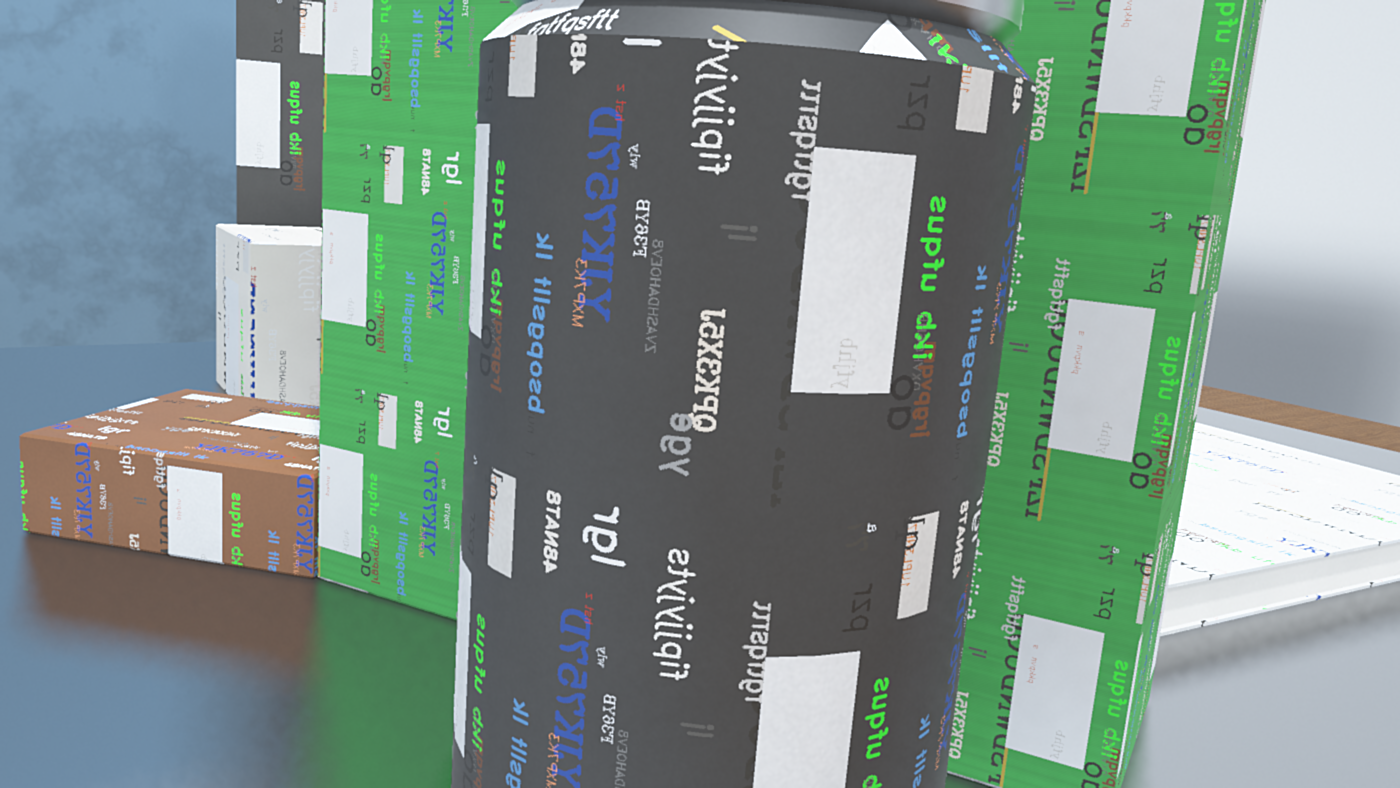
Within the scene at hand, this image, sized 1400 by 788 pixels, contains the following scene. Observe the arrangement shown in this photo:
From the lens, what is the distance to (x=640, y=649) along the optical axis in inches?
5.48

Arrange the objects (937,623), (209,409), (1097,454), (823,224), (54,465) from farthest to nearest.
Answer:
(209,409), (54,465), (1097,454), (937,623), (823,224)

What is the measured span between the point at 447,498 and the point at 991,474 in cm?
12.8

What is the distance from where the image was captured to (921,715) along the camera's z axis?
0.501 feet

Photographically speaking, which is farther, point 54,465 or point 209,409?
point 209,409

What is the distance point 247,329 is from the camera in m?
0.44

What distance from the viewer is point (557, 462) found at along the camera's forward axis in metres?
0.14

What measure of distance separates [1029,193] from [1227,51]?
0.04 metres

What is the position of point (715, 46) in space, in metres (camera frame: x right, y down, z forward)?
(0.002, -0.038, 0.125)

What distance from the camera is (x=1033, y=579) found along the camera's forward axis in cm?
21.0

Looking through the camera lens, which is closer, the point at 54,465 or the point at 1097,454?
the point at 1097,454

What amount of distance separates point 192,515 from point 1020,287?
21.7cm

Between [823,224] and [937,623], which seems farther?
[937,623]

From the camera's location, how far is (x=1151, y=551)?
7.88 inches

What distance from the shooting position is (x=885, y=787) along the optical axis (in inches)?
5.92

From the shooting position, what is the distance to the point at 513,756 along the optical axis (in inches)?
5.95

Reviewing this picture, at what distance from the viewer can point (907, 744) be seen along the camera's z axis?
152 millimetres

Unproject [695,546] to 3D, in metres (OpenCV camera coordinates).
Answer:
(-0.001, 0.018, 0.136)

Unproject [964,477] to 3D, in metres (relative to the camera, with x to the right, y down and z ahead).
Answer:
(0.034, 0.011, 0.150)

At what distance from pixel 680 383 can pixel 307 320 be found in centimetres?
35.2

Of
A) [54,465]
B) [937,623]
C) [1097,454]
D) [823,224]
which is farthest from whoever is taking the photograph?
[54,465]

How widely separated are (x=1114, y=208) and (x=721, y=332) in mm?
96
